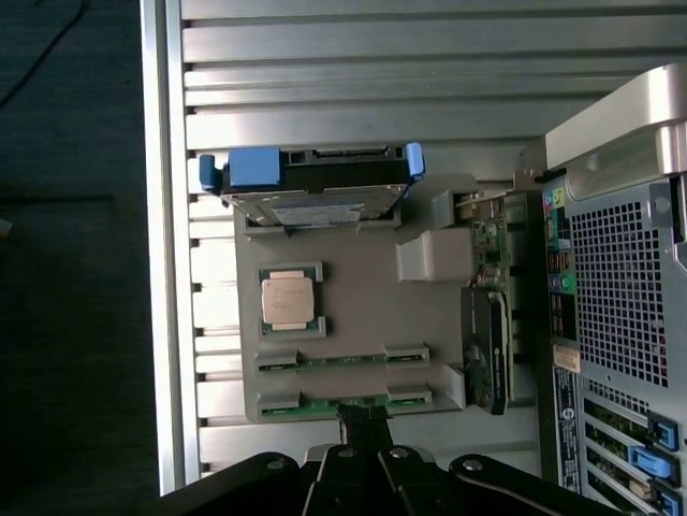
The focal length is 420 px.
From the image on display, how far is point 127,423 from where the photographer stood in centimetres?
120.0

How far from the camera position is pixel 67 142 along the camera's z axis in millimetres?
1244

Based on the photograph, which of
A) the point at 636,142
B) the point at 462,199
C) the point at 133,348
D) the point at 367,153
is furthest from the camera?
the point at 133,348

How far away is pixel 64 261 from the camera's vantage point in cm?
122.4

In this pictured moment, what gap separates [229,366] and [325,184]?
22.1cm

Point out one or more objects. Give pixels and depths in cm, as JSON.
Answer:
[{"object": "table", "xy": [323, 87], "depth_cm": 38.6}, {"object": "grey holder", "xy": [354, 290], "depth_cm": 37.1}, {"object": "hard drive", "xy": [312, 200], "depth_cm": 24.4}, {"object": "ram", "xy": [312, 401], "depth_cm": 36.3}, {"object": "processor chip", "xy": [290, 300], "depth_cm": 35.6}]

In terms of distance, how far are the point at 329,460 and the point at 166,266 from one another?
0.318 metres

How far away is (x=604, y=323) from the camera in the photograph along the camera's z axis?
0.294 m

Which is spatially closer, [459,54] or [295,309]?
[295,309]

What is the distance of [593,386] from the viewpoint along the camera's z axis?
0.328 metres

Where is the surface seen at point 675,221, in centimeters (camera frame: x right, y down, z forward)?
(18.6, -2.3, 23.3)

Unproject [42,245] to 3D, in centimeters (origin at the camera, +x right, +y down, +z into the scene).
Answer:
(-88.1, -5.1, 122.7)

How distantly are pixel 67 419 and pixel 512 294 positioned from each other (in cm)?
132.0

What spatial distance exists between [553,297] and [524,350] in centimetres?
5.7

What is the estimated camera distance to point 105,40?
126.2cm

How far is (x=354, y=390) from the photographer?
0.369 metres

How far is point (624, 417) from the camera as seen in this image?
0.287 metres

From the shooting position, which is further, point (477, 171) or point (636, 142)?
point (477, 171)
